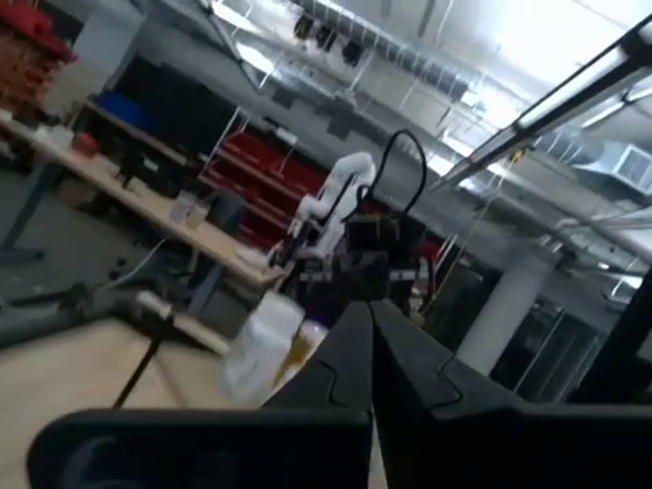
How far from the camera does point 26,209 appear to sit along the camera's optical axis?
2.684 metres

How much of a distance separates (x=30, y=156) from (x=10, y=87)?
0.672m

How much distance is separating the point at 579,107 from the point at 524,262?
223.9 cm

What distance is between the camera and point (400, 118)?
481.6 centimetres

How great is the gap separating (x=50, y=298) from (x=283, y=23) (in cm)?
339.6

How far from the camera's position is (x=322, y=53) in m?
4.478

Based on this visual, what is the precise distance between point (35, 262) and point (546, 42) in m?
3.854

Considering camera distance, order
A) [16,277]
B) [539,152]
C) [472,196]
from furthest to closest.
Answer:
[472,196], [539,152], [16,277]

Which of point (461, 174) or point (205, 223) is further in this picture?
point (461, 174)

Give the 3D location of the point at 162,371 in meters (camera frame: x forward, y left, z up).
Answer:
(0.651, 0.243, -0.189)

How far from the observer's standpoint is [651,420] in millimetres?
35

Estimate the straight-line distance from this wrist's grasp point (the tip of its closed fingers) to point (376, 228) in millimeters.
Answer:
485

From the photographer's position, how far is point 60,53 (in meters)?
4.519

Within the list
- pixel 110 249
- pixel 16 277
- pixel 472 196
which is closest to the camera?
pixel 16 277

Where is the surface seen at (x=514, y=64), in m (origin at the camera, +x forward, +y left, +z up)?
(3.560, -1.536, 1.468)

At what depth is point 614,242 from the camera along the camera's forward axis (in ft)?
15.323

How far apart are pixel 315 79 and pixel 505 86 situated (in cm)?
200.0

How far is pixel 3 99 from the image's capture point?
4221 mm

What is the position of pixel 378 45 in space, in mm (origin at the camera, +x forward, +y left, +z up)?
(4005, -478, 1814)

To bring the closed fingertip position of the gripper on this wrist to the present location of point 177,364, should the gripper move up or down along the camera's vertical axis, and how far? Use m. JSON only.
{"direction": "down", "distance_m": 0.172}

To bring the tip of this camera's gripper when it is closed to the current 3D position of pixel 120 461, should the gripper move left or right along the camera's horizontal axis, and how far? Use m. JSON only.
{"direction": "left", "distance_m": 0.027}

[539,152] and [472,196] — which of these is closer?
[539,152]

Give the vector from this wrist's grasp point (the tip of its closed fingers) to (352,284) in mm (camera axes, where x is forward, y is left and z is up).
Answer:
(404, -20, -27)

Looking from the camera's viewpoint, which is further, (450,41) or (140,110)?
(140,110)

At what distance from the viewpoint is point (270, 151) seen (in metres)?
4.879

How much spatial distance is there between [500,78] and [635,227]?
6.992ft

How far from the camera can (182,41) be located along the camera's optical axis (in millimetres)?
4968
